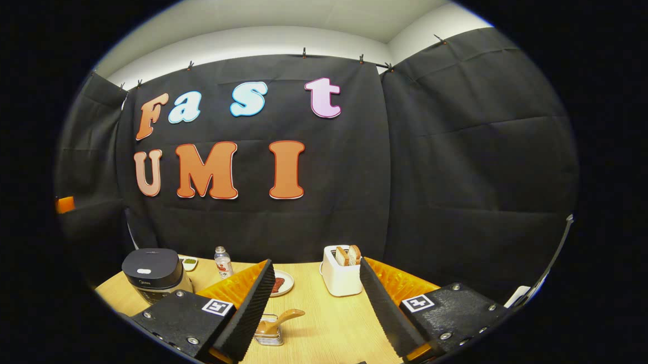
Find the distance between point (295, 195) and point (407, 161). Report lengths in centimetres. Roughly 58.7 cm in a straight line.
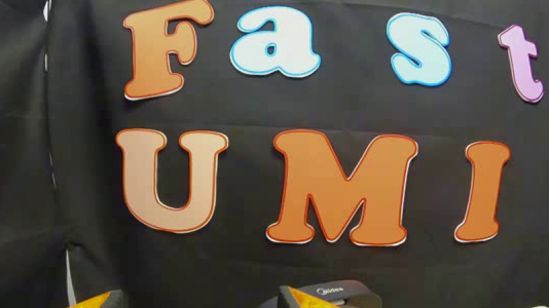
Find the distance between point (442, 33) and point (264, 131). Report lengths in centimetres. Roughly 60.5 cm in a straight line.
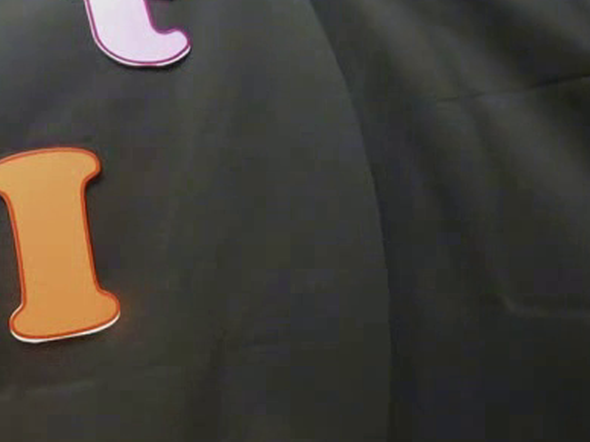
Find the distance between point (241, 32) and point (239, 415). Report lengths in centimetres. Roughly 73.6 cm in a straight line.
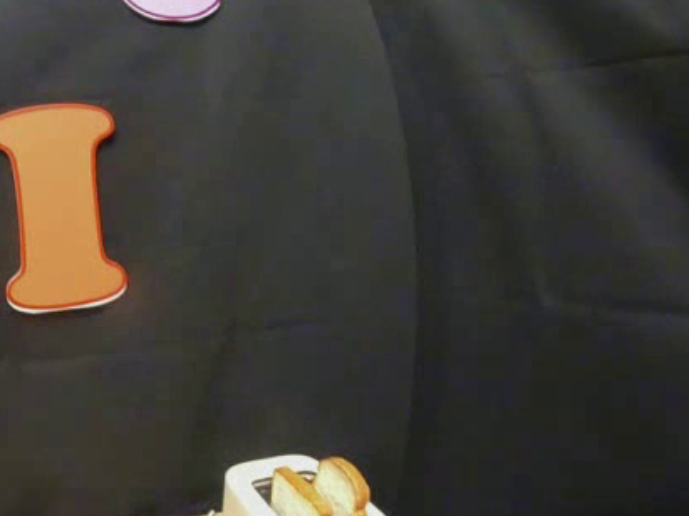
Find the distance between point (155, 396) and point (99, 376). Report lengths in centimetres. Roughly 8.8 cm in a straight line.
